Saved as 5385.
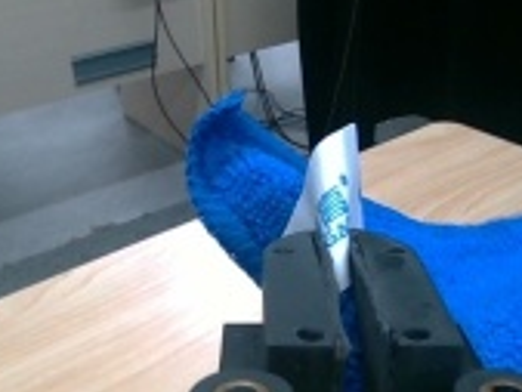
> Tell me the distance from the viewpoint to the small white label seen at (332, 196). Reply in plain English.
That's 13.4 cm.
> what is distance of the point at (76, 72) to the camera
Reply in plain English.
Looks like 156.2 cm.
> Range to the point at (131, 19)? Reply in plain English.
I'd say 159.7 cm.
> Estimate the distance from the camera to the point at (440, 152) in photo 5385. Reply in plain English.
About 64.6 cm.
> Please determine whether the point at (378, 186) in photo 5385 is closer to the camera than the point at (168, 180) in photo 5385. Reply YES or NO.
YES
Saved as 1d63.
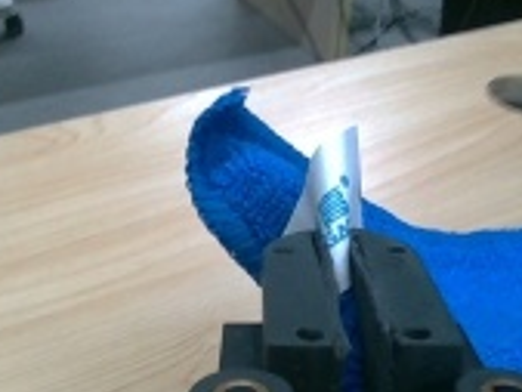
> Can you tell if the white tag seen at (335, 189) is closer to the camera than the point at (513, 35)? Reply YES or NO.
YES
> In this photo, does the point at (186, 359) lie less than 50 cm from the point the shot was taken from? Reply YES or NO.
YES
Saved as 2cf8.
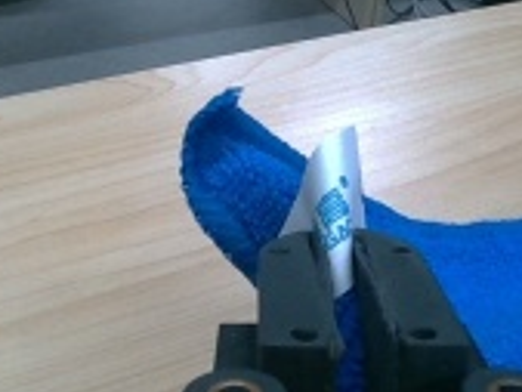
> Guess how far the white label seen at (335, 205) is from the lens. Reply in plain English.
The depth is 13.0 cm.
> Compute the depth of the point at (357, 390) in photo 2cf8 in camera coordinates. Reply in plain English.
It's about 9.0 cm away.
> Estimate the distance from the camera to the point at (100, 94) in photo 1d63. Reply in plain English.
Looks like 158.0 cm.
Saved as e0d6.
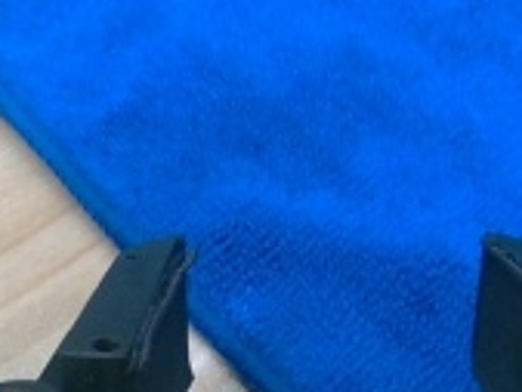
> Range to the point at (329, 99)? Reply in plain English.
Looks like 15.9 cm.
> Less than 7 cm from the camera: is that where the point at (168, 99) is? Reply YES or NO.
NO
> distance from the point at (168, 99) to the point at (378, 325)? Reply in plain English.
Straight line: 7.3 cm.
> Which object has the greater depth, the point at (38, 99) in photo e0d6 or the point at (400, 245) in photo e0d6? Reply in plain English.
That would be the point at (38, 99) in photo e0d6.
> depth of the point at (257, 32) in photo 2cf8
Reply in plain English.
Approximately 166.9 cm.
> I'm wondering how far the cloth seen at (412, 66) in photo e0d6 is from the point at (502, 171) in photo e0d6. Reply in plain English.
I get 3.5 cm.
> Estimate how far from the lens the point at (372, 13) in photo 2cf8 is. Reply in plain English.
The depth is 167.6 cm.
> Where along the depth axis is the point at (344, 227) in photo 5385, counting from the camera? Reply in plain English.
Roughly 12.5 cm from the viewpoint.
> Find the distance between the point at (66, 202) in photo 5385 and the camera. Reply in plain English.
Around 175.3 cm.
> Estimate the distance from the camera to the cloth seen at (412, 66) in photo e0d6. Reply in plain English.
Approximately 16.3 cm.
